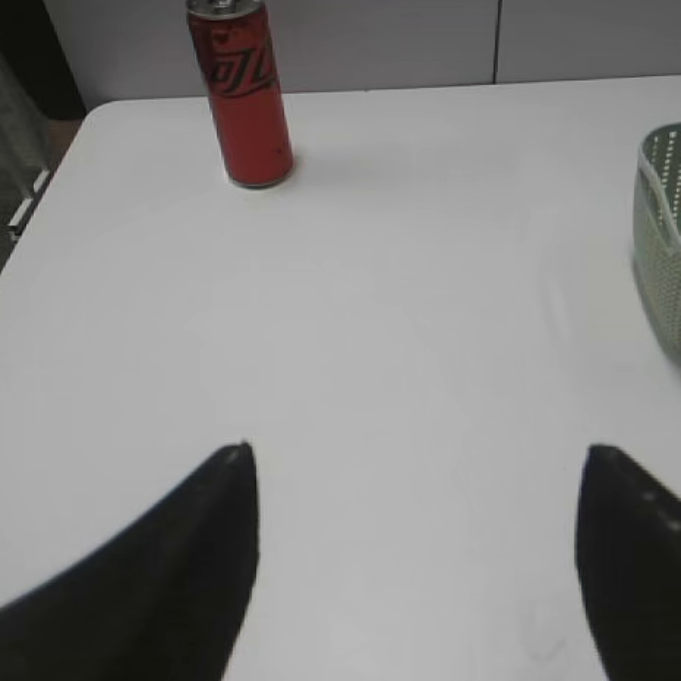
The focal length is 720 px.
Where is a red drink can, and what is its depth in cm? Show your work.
Pixel: (242, 87)
Endpoints: (208, 95), (277, 77)
Span in the image = √((277 - 208)² + (95 - 77)²) = 71 px
True span ≈ 5.2 cm
Distance = focal length · true span / span in the image = 720 · 5.2 / 71 = 52.7 cm
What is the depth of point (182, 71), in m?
0.66
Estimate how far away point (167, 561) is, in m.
0.08
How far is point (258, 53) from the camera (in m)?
0.51
